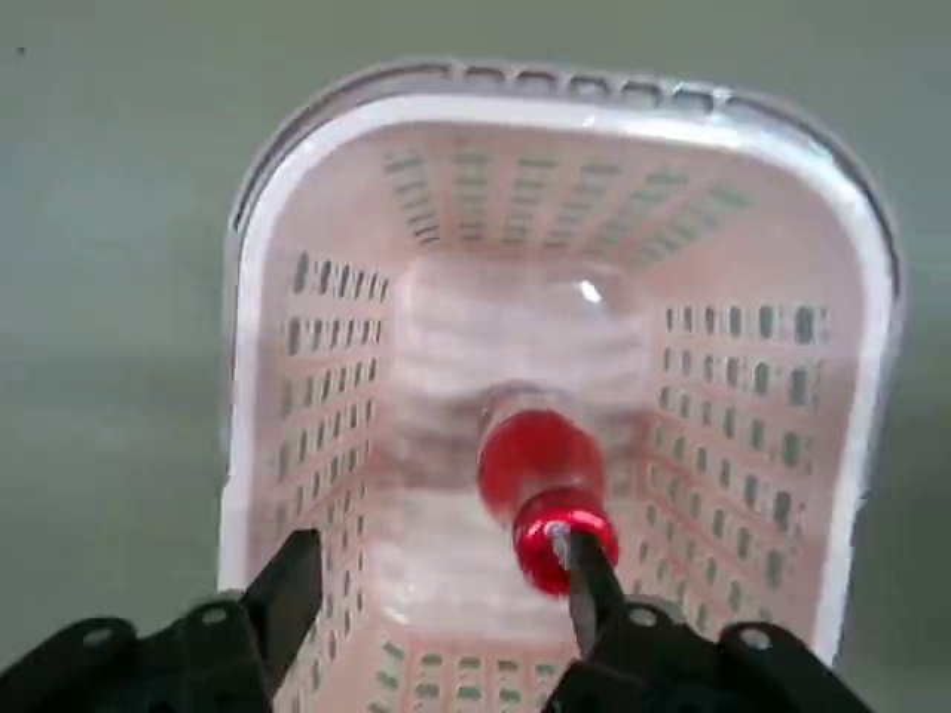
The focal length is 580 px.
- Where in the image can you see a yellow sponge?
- not visible
- The red bottle at (x=538, y=473) — left of the gripper or not?
- nope
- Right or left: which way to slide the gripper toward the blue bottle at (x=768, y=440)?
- not in view
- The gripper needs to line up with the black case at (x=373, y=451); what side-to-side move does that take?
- not visible
